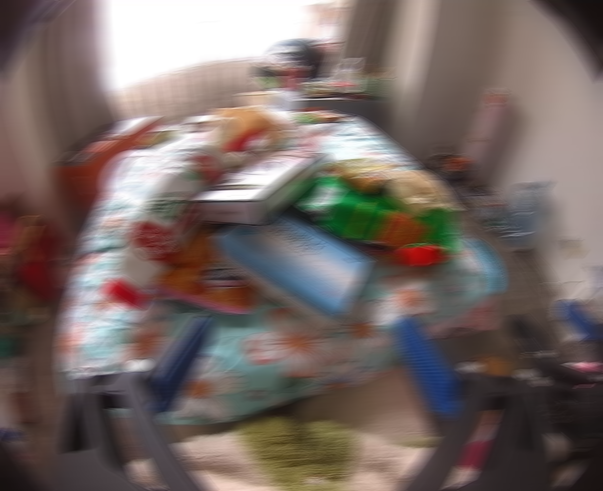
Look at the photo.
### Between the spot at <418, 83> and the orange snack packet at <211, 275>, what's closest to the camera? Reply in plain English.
It looks like the orange snack packet at <211, 275> is nearer.

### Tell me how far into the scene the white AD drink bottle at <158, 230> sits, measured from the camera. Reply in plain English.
About 195 millimetres from the camera.

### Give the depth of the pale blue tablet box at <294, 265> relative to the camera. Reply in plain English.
The depth is 212 millimetres.

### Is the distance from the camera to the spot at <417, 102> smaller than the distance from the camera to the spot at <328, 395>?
no

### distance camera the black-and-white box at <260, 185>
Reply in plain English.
Roughly 224 millimetres from the viewpoint.

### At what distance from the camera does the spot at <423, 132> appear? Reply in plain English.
Maybe 1243 millimetres.

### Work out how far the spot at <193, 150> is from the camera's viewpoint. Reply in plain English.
Close to 225 millimetres.

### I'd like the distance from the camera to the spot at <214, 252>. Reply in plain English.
The spot at <214, 252> sits about 242 millimetres away.

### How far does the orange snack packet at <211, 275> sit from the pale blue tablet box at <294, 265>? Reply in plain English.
About 88 millimetres apart.

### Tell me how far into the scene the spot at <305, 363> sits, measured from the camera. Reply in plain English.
Approximately 185 millimetres.

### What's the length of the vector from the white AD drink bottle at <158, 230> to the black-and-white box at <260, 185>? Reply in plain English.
I'd say 112 millimetres.

